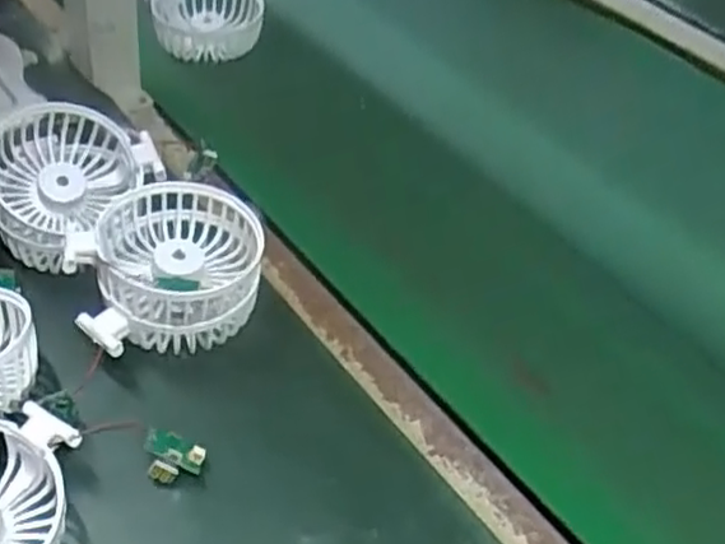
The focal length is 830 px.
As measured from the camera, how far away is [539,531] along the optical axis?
0.41 metres

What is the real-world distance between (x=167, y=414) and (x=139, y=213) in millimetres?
120

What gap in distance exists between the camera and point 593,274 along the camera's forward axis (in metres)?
0.55

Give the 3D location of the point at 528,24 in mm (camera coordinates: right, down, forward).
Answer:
(149, -233, 823)

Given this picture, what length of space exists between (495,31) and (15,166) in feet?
1.75

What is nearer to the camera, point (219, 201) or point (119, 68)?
point (219, 201)

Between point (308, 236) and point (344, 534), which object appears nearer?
point (344, 534)

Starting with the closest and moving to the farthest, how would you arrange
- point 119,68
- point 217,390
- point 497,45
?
point 217,390 < point 119,68 < point 497,45

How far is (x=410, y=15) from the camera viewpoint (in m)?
0.88

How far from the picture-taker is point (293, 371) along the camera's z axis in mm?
448

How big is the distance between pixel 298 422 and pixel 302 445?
0.52 inches

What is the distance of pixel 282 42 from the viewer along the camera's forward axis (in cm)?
66.2

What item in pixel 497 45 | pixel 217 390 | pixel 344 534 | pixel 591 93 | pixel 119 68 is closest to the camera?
pixel 344 534

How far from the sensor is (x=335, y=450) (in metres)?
0.41

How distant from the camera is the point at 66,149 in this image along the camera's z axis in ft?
1.61

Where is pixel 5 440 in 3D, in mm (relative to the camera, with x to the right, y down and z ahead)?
(-170, 80, 370)

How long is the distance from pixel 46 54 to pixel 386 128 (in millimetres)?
268

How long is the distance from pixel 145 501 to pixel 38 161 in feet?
0.70

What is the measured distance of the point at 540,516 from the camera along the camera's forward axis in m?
0.42

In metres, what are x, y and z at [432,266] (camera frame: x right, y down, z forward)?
(0.045, -0.003, 0.594)

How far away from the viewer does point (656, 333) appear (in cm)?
52.4

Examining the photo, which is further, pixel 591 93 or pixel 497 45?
pixel 497 45

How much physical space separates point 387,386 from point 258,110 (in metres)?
0.32
